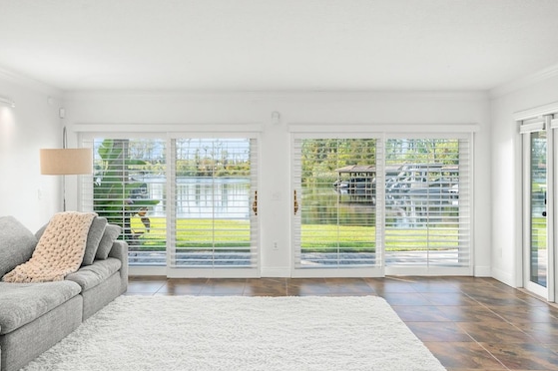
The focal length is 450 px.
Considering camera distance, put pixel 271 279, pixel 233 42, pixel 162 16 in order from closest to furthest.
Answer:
pixel 162 16, pixel 233 42, pixel 271 279

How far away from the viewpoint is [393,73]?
481cm

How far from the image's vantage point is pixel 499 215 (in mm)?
5755

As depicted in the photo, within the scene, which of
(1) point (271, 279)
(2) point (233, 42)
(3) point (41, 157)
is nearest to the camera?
(2) point (233, 42)

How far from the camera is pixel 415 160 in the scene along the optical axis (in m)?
5.99

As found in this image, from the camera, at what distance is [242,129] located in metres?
5.85

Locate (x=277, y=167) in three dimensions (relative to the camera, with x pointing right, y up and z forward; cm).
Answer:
(-3, 24, 591)

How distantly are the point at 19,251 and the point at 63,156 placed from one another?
114 cm

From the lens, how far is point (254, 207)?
5918mm

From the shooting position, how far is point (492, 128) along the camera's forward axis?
5.90m

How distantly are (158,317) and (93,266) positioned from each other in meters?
0.81

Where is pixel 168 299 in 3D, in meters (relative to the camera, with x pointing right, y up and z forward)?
(-1.18, -1.21, 4.77)

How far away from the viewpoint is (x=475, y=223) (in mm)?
5983

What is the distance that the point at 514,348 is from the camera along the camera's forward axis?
11.5 feet

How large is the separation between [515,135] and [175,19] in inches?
166

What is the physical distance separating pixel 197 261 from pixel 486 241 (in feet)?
12.6

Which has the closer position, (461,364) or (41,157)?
(461,364)

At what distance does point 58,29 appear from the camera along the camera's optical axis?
3.36m

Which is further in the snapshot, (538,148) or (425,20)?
(538,148)

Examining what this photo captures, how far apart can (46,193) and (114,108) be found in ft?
4.53

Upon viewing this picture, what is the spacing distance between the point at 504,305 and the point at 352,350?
7.23ft

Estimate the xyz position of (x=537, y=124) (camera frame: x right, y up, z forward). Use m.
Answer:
(2.83, 0.67, 4.90)
